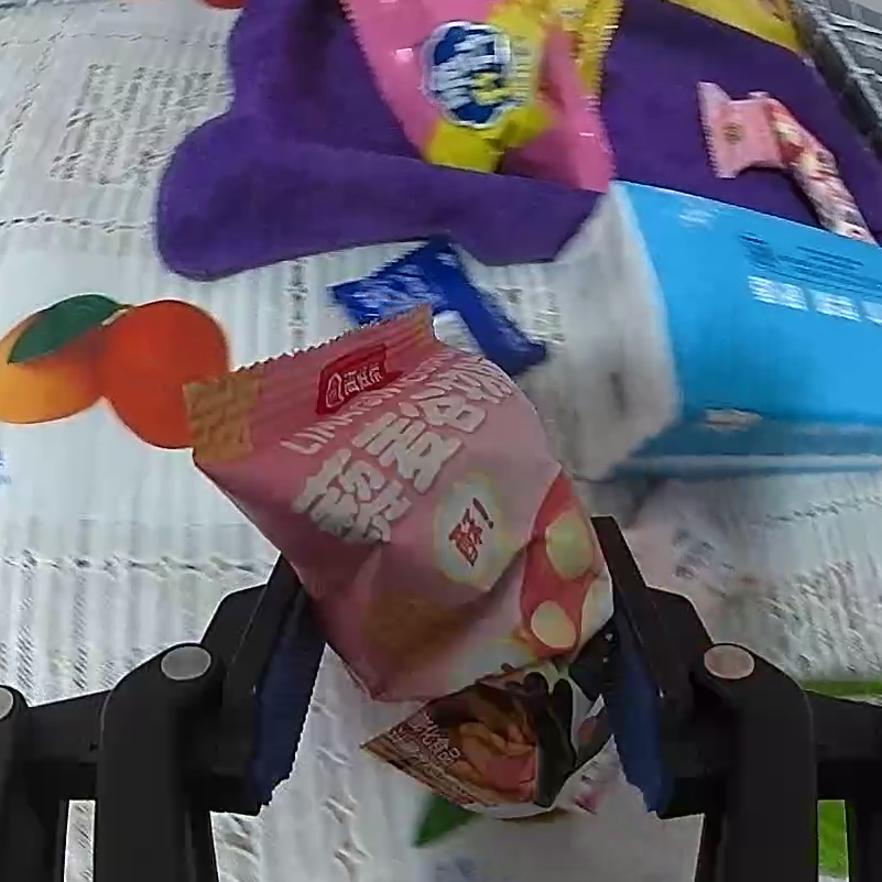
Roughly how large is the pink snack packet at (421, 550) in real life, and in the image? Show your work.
Actual span: about 5.1 cm
Endpoints: (320, 345), (482, 675)
Span in pixels = sqrt((482 - 320)^2 + (675 - 345)^2) = 368 px
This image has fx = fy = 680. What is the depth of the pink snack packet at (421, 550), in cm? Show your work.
Depth = focal length * actual span / span in pixels = 680 * 5.1 / 368 = 9.4 cm
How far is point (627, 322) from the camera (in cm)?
20.0
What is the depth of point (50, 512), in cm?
16.2
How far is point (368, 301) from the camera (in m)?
0.217
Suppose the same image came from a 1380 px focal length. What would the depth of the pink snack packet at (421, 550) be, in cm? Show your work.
Depth = focal length * actual span / span in pixels = 1380 * 5.1 / 368 = 19.1 cm
